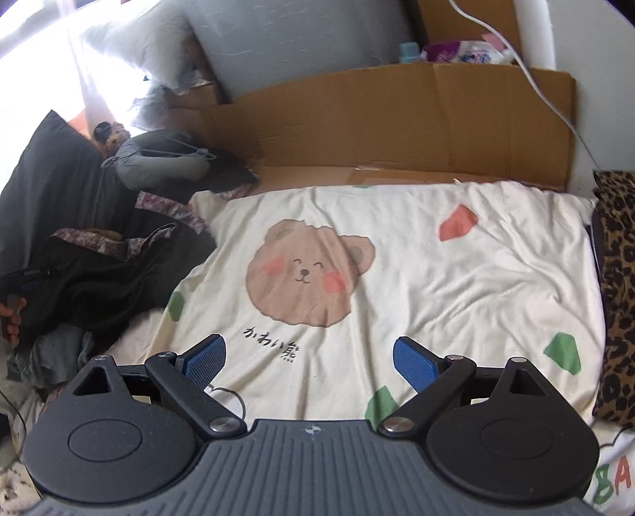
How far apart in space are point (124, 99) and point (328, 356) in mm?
957

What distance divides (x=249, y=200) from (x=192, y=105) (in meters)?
0.38

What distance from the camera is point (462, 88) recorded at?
0.36 m

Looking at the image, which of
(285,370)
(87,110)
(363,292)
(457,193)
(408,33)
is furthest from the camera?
(87,110)

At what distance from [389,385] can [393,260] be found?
0.589ft

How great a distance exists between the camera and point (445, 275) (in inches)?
14.11

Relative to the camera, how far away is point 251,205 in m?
0.62

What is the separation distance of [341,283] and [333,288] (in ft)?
0.05

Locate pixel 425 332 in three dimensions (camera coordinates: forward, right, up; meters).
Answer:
(0.321, 0.128, -0.074)

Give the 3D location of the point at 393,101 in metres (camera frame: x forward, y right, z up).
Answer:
(0.468, 0.144, 0.306)

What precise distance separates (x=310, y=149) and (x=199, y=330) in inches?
19.18

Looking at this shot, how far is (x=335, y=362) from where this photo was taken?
0.34m

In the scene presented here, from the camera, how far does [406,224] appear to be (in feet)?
1.45

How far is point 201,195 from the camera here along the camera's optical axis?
654mm

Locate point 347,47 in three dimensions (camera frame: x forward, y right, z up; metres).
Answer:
(0.465, 0.065, 0.439)

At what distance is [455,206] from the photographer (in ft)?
1.40

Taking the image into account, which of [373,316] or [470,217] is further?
[470,217]

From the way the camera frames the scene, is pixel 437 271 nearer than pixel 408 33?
Yes

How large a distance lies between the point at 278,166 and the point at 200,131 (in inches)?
10.67

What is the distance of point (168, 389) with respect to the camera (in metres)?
0.07

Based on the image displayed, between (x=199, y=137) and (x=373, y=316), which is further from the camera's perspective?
(x=199, y=137)

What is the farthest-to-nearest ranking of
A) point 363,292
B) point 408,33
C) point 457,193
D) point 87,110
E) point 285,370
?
point 87,110, point 408,33, point 457,193, point 363,292, point 285,370

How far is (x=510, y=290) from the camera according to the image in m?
0.30
